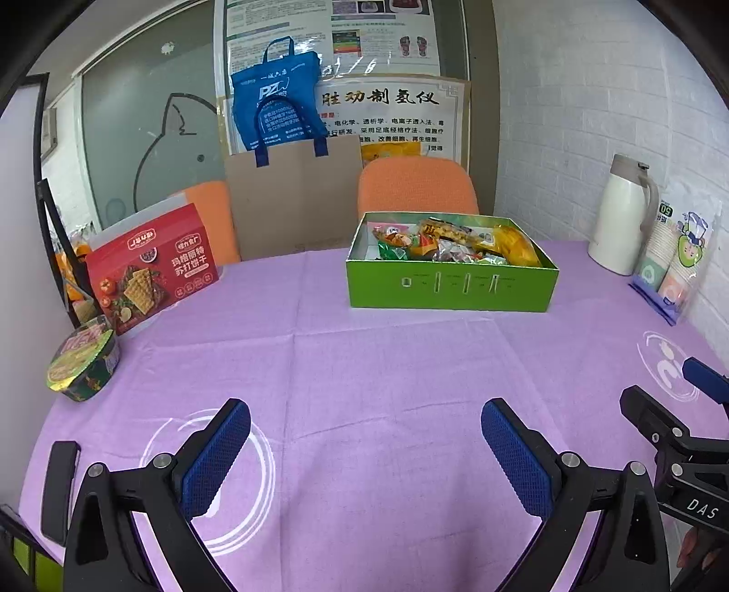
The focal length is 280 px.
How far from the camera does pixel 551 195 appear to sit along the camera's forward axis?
2.284 feet

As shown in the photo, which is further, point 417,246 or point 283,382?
point 417,246

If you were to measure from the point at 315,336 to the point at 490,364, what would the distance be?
20.3 centimetres

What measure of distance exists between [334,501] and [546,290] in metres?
0.345

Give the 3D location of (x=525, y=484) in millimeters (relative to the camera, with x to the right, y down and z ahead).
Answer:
(50, 52, 67)

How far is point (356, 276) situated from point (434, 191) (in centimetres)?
53.9

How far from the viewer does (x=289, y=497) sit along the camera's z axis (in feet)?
0.588

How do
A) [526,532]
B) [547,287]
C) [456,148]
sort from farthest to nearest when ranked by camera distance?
1. [456,148]
2. [547,287]
3. [526,532]

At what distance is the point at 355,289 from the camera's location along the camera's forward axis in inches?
13.91

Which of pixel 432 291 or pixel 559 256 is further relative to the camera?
pixel 559 256

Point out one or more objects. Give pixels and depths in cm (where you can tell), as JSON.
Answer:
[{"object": "green box", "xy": [451, 287], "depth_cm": 33.4}, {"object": "red cracker box", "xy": [150, 268], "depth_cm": 35.9}, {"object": "noodle bowl", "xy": [84, 359]}, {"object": "paper bag", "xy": [291, 200], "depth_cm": 77.4}]

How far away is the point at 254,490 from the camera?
0.182m

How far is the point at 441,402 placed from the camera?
0.246 metres

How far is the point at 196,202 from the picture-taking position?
2.521 feet

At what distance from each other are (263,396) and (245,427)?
6.79 inches

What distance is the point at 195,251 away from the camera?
41.1 centimetres

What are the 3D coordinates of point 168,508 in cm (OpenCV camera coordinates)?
(-4.8, 4.6, 4.4)

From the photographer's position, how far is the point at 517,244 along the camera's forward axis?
1.117 feet
